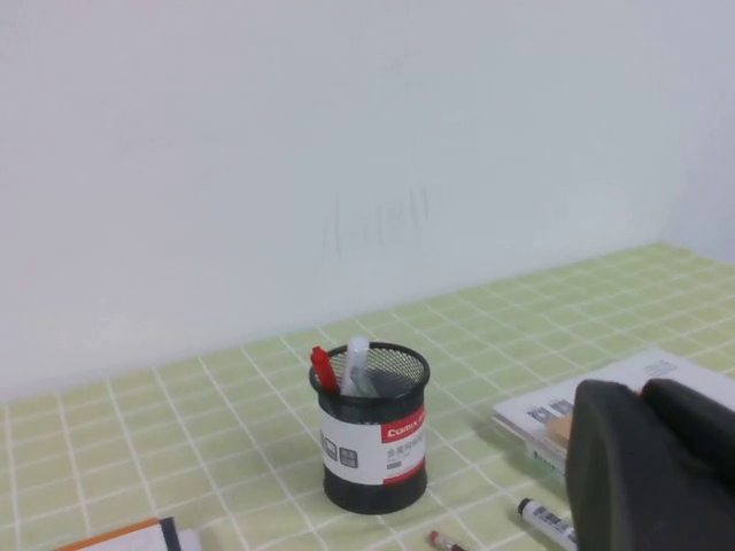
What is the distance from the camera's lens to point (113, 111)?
0.64 m

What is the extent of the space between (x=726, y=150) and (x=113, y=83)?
858 mm

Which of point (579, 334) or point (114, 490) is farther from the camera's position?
point (579, 334)

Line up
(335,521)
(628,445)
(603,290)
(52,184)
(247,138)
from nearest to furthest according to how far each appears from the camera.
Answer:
(628,445) < (335,521) < (52,184) < (247,138) < (603,290)

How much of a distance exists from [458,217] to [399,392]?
1.374ft

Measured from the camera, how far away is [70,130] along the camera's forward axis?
63.3cm

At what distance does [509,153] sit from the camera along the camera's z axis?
86.1cm

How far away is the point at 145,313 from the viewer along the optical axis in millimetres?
729

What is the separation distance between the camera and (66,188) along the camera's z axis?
65.0cm

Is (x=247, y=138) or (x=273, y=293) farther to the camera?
(x=273, y=293)

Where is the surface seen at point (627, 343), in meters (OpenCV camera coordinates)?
(0.286, 0.063, 0.748)

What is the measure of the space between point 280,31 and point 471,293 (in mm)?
395

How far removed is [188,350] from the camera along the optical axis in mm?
767

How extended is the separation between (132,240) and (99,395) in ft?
0.52

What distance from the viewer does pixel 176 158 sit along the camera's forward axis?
0.68m

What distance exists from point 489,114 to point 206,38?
34.4 centimetres

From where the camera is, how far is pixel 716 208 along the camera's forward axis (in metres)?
1.07

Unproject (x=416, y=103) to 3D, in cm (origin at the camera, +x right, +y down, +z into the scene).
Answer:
(6.3, -20.2, 77.6)

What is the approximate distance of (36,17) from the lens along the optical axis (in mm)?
585

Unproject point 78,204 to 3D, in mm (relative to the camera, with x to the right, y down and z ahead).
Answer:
(-265, -76, 661)

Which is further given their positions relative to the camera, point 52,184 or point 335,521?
point 52,184

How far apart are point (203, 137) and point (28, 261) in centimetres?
20.2

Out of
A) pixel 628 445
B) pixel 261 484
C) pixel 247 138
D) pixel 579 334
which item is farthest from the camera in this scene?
pixel 579 334
